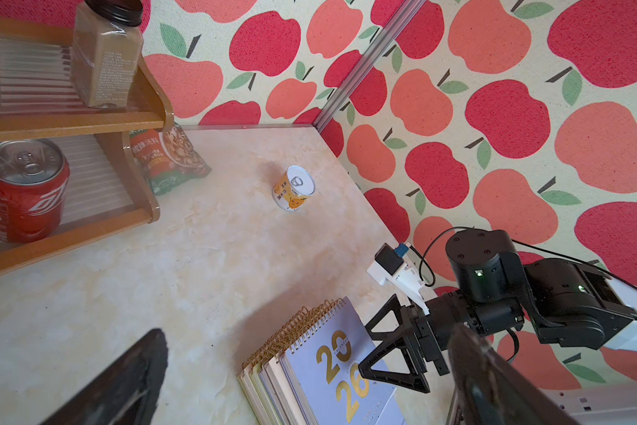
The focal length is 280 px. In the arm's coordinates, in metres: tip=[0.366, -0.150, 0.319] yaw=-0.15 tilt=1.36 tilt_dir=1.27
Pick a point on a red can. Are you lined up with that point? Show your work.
Red can: pixel (20, 171)
Going straight down, the gripper lands: below the picture
Error right in the picture ≈ -0.179 m
Error up in the picture ≈ 0.155 m
Picture right, in the arm's axes = (cos(yaw), sin(yaw)) = (cos(-0.15), sin(-0.15)) = (0.989, -0.149)
Picture up, in the arm's axes = (-sin(yaw), cos(yaw)) = (0.149, 0.989)
Move = error right × picture right + error up × picture up = -0.179 × (0.989, -0.149) + 0.155 × (0.149, 0.989) = (-0.154, 0.180) m
New position = tip + move = (0.366, -0.150) + (-0.154, 0.180) = (0.212, 0.030) m
Length of the move = √((-0.154)² + 0.180²) = 0.237 m
Lined up (within 0.02 m)? 0.237 ≥ 0.02, so no
